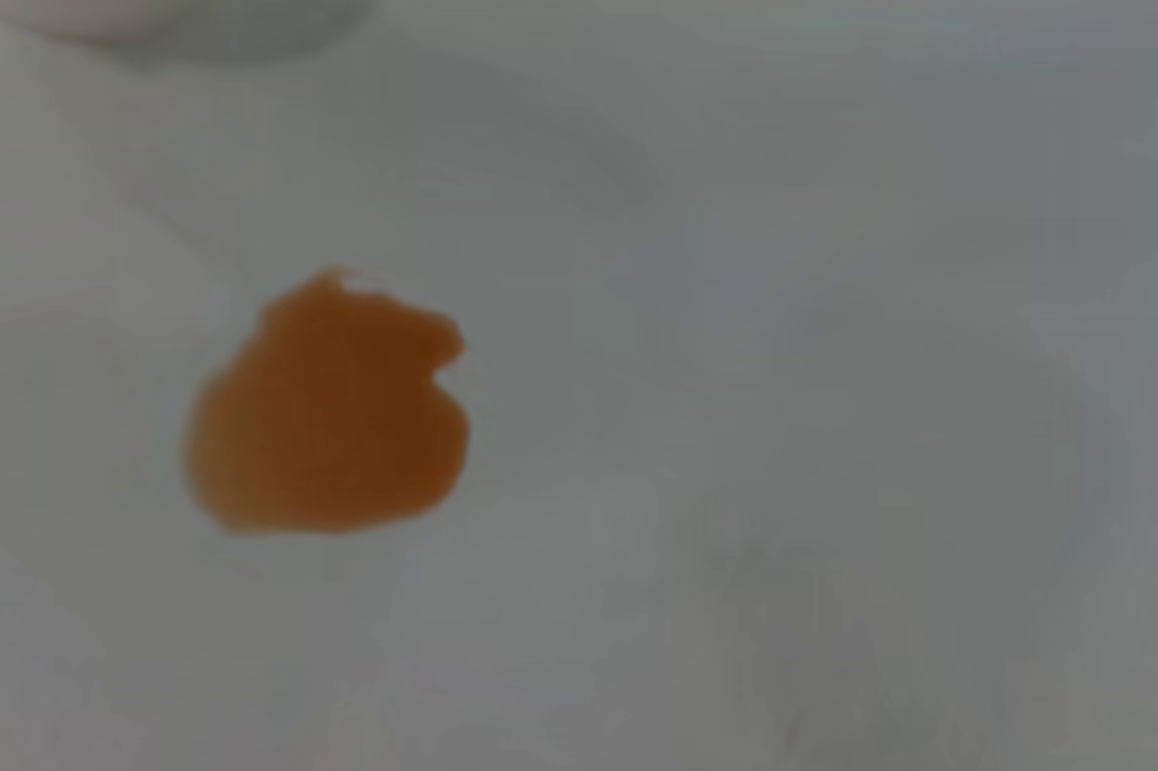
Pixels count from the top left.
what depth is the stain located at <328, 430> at 237 mm
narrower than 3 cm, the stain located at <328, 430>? no
